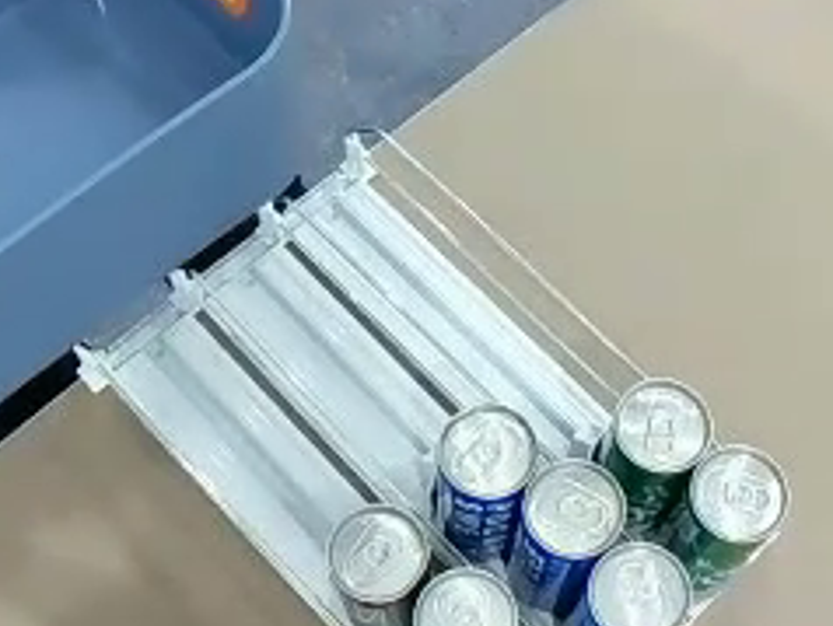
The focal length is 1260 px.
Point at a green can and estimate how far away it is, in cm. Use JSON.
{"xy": [729, 522], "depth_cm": 61.3}
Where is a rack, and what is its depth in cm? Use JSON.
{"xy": [302, 375], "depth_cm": 79.4}
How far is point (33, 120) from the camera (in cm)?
68.6
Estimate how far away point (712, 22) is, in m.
0.917
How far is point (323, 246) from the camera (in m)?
0.834
